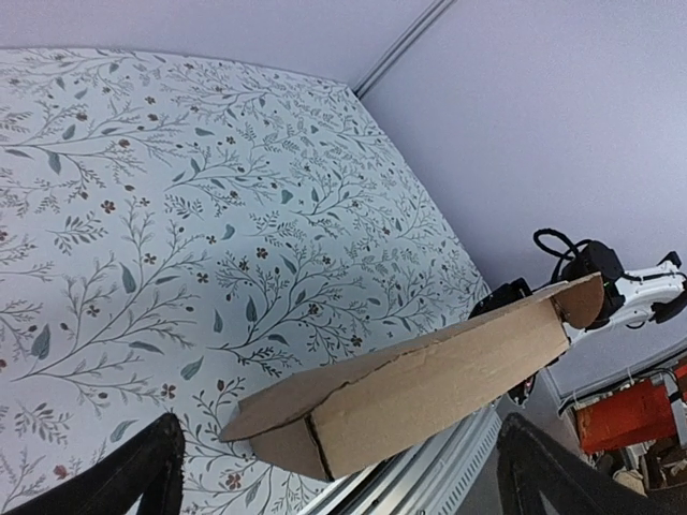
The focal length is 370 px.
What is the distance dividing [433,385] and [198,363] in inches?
9.17

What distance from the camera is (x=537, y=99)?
704 mm

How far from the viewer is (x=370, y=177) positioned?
73.5cm

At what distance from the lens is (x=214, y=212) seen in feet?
1.443

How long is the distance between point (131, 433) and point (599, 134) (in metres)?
0.930

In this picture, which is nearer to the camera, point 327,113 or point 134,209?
point 134,209

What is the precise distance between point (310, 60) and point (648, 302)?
0.866 metres

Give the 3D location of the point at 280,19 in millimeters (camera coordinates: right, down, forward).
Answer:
(-119, -464, 625)

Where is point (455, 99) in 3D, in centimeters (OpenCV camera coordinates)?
(28.9, -38.3, 83.2)

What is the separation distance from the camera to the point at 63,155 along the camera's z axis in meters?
0.335

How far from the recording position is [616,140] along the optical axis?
0.607 m

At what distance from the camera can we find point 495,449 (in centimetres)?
53.1

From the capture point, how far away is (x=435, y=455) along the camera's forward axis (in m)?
0.445

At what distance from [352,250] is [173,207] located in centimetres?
28.1

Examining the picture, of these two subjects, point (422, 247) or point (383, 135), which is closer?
point (422, 247)

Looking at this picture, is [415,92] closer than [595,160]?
No

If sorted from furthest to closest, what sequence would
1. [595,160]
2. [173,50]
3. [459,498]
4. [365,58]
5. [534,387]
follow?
[365,58] > [534,387] > [595,160] > [173,50] > [459,498]

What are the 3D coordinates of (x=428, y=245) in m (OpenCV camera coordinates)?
(0.182, -0.014, 0.738)

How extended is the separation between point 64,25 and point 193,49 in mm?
253

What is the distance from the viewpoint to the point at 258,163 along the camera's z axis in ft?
1.772

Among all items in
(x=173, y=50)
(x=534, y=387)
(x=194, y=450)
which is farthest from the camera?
(x=534, y=387)

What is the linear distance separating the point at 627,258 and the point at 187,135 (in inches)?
34.72

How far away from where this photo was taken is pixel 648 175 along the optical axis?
57.4cm
